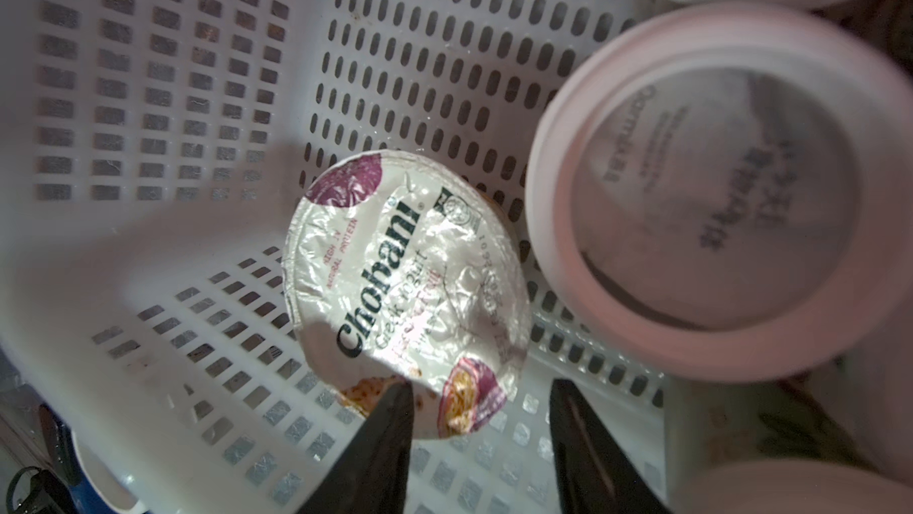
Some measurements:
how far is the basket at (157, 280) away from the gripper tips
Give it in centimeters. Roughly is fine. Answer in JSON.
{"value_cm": 16}
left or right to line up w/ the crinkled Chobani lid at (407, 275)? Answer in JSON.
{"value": "left"}
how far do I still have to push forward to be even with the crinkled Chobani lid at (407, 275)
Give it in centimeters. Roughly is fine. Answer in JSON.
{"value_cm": 3}
